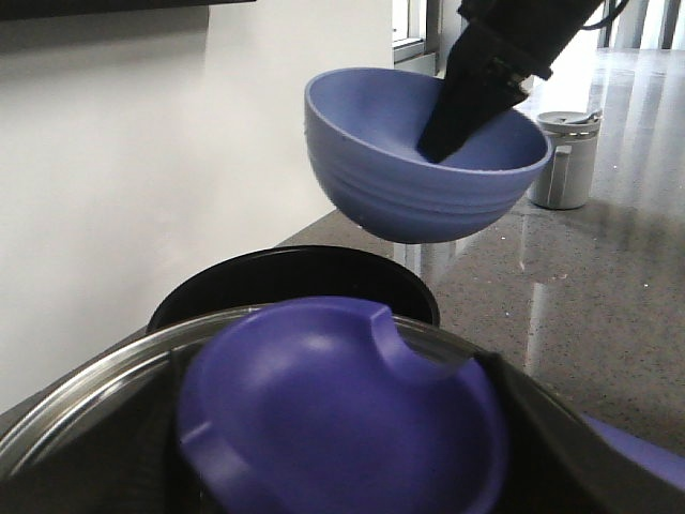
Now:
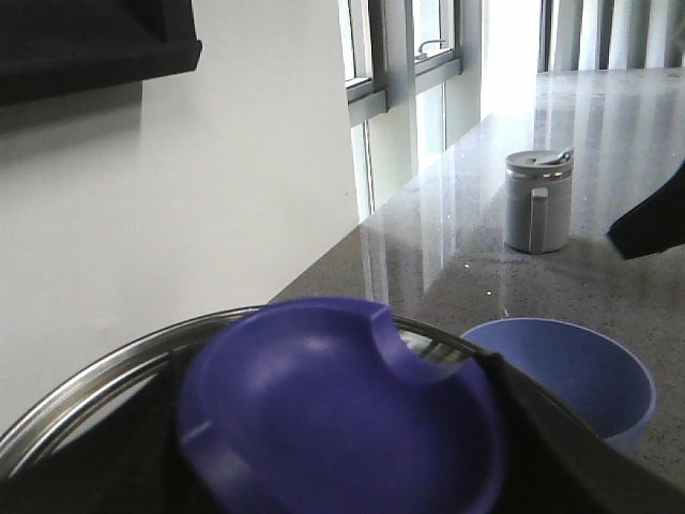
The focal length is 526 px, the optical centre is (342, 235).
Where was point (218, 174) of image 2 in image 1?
[268, 103]
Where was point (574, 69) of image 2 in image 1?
[635, 47]
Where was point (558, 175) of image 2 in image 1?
[583, 134]
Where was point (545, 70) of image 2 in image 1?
[605, 46]
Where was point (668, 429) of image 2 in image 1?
[640, 354]
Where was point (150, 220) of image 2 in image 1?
[207, 134]
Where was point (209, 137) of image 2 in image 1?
[262, 68]
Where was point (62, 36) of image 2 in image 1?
out of view
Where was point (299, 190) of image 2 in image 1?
hidden
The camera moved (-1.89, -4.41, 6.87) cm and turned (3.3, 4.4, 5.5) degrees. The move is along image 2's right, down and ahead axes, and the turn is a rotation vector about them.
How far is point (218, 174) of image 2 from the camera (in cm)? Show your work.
Same point in image 1: (268, 103)
Lens distortion: small
Corrected for the turn = (268, 103) rotated by (-3.3, -4.4, -5.5) degrees = (217, 143)
Disparity in y = 143 - 174 = -31 px
Pixels from centre = 143 - 235 = -92 px
Depth = (focal length * move down - pixels from centre * move ahead) / disparity = (526 * (-4.41) - (-92) * 6.87) / (-31) = (-2319.66 - (-632.04)) / (-31) = -1687.62 / (-31) = 54.4 cm
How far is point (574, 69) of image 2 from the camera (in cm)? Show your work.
Same point in image 1: (635, 47)
Lens distortion: small
Corrected for the turn = (635, 47) rotated by (-3.3, -4.4, -5.5) degrees = (563, 63)
Disparity in x = 563 - 574 = -11 px
Pixels from centre = 563 - 342 = 221 px
Depth = (focal length * move right - pixels from centre * move ahead) / disparity = (526 * (-1.89) - 221 * 6.87) / (-11) = (-994.14 - 1518.27) / (-11) = -2512.41 / (-11) = 228.4 cm
